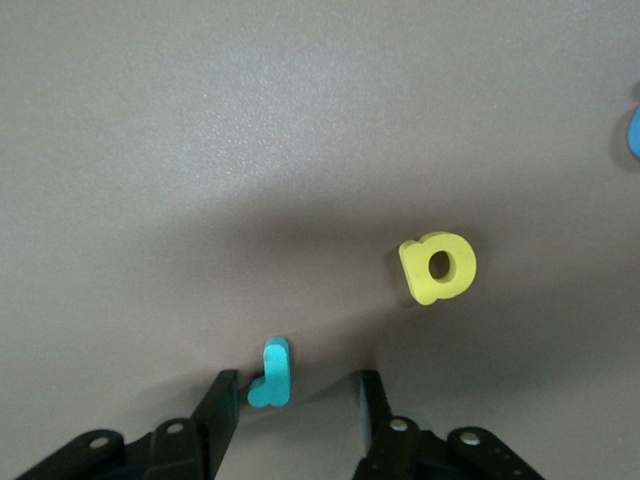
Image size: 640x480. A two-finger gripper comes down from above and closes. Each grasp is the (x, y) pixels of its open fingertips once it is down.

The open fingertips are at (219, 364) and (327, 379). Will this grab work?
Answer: Yes

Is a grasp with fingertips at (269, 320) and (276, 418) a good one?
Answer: Yes

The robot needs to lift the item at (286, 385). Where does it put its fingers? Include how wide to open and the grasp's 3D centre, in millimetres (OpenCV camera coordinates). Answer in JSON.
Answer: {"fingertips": [[222, 371], [320, 370]], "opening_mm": 38, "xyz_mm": [-20, 50, 151]}

